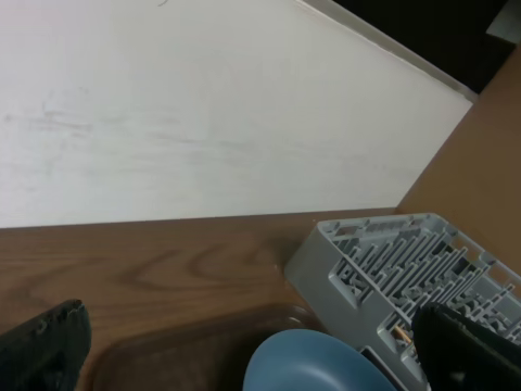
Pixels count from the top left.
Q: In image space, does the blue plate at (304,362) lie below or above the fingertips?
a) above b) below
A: b) below
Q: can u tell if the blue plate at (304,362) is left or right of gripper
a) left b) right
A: b) right
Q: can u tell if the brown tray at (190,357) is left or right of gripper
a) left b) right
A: a) left
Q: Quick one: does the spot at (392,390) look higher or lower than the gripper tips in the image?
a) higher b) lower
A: b) lower
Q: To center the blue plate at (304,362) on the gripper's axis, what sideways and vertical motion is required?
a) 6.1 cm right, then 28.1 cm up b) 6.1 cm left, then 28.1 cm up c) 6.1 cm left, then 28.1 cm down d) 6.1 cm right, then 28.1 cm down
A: d) 6.1 cm right, then 28.1 cm down
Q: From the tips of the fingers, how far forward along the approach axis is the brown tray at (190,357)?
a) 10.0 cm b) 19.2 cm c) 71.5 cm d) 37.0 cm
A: b) 19.2 cm
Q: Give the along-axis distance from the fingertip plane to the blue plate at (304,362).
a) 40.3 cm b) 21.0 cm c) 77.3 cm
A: b) 21.0 cm
